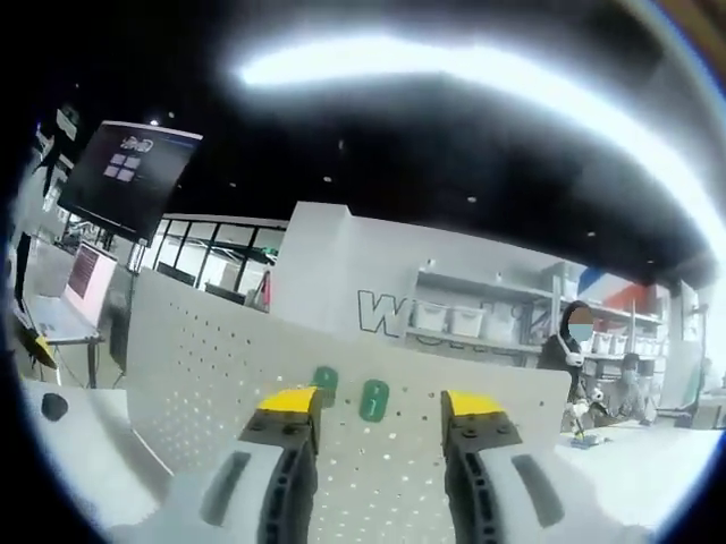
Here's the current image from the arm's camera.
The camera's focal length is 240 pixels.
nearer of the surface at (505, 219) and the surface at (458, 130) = surface at (458, 130)
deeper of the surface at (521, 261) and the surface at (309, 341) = surface at (521, 261)
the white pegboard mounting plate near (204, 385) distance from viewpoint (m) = 0.23
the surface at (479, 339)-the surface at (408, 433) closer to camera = surface at (408, 433)
